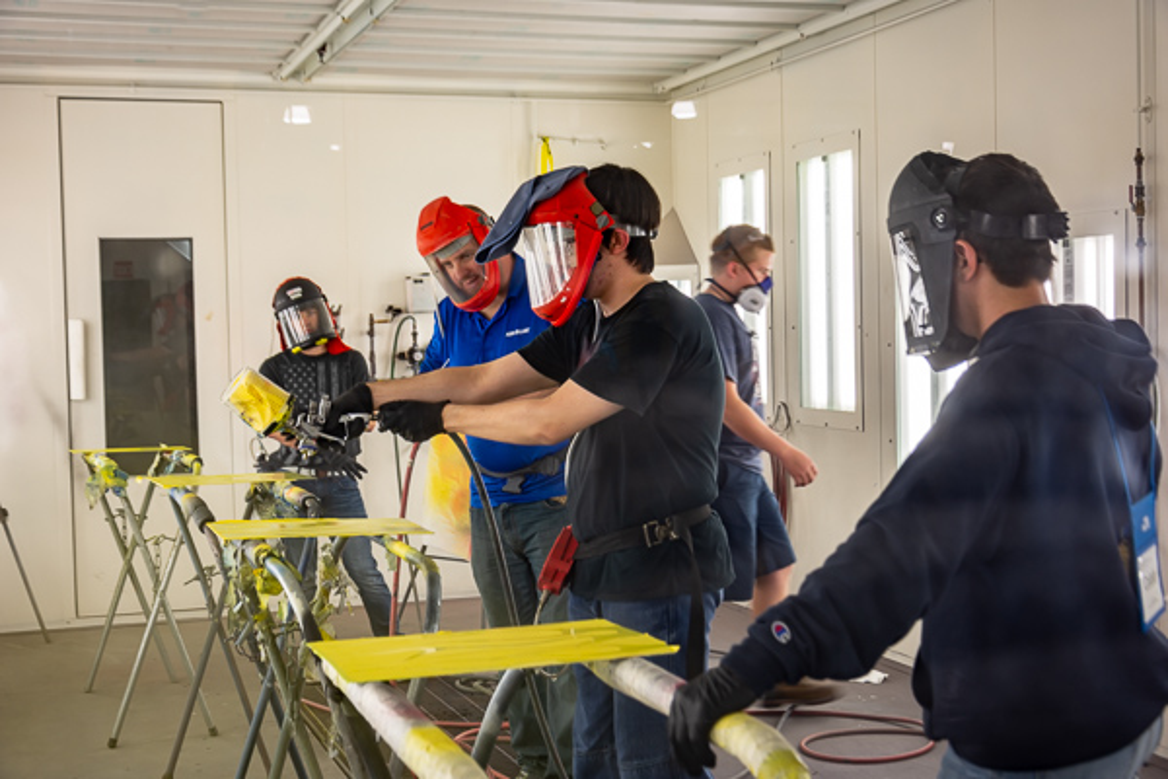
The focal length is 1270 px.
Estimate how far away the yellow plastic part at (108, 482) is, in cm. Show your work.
Opposite edges: (94, 452), (93, 506)
Actual size ≈ 20.7 cm
Size in pixels = √((94 − 93)² + (506 − 452)²) = 54 px
Depth = focal length × actual size / size in pixels = 1270 × 20.7 / 54 = 486.8 cm
